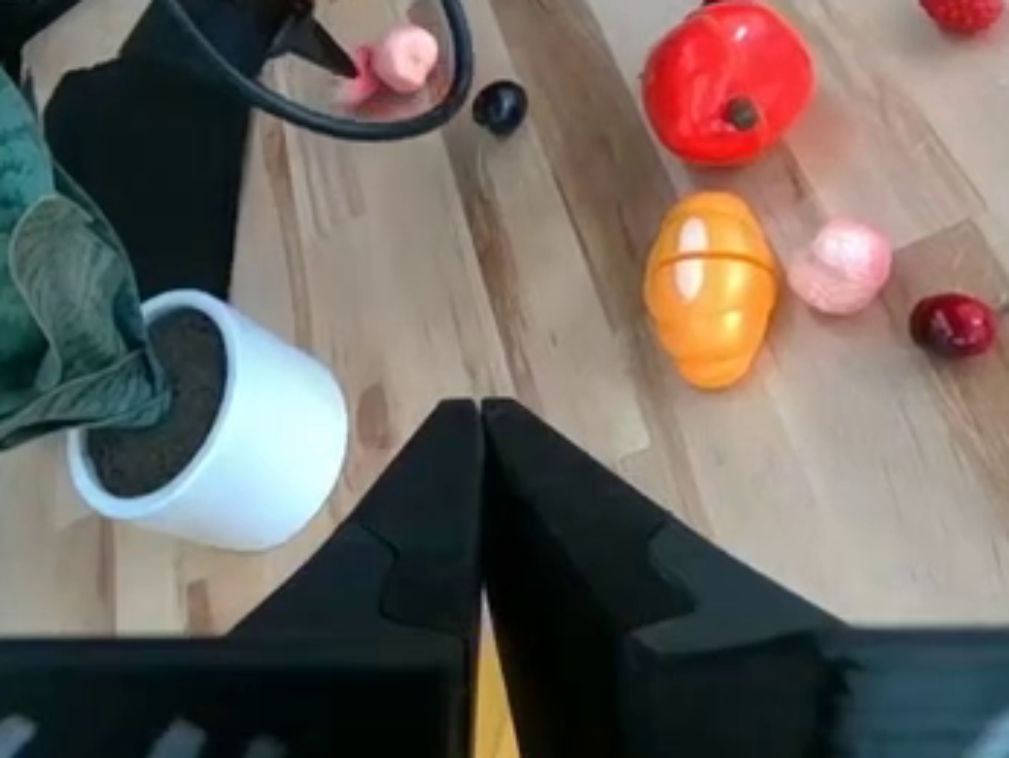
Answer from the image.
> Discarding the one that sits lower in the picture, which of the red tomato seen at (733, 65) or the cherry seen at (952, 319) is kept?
The red tomato
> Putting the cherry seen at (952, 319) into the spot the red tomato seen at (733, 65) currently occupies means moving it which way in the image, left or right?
Left
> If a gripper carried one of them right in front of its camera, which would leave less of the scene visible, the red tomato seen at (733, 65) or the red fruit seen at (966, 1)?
The red tomato
